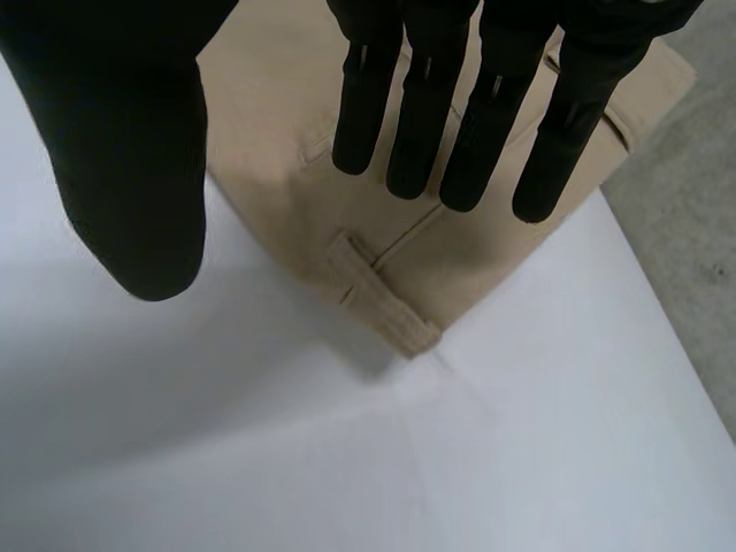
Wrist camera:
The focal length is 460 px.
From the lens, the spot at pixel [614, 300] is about 48.7 cm away.
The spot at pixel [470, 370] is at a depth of 26.8 cm.
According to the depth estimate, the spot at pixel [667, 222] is 60.5 cm from the camera.
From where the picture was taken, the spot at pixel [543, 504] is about 25.8 cm away.
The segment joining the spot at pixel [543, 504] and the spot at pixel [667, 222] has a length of 50.4 cm.
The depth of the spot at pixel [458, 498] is 22.2 cm.
